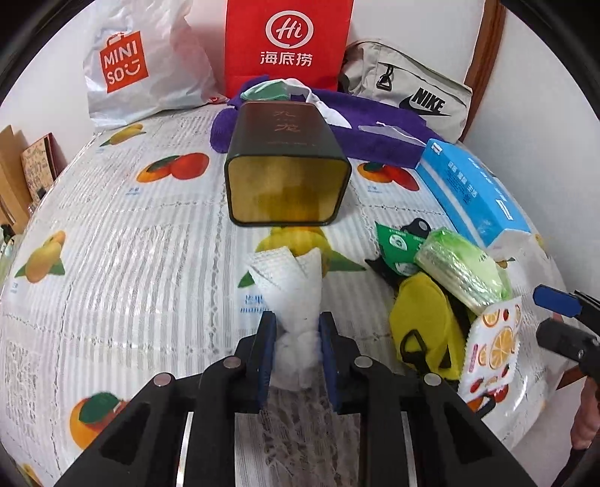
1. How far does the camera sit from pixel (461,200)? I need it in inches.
about 7.7 inches
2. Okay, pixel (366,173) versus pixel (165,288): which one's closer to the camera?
pixel (165,288)
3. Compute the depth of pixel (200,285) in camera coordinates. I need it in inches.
about 5.3 inches
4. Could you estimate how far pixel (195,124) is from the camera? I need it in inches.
about 10.8 inches
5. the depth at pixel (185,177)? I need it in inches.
about 7.7 inches
